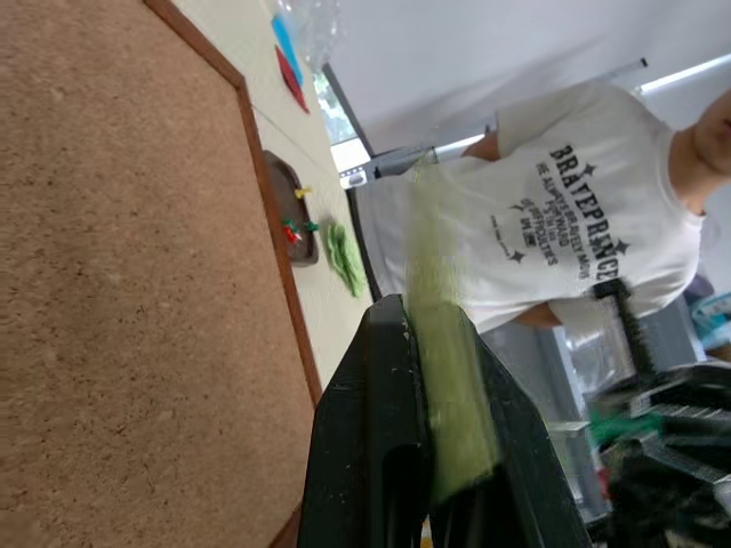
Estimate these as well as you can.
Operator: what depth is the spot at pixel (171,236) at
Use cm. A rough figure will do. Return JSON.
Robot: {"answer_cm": 19}
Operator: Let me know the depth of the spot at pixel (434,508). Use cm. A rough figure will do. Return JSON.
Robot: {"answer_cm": 6}
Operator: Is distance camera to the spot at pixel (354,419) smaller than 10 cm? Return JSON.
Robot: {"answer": true}
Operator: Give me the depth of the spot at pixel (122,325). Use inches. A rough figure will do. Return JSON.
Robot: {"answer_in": 6}
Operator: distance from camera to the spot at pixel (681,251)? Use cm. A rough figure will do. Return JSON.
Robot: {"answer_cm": 82}
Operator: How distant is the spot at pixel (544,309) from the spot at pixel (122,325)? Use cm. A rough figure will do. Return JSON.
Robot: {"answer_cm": 88}
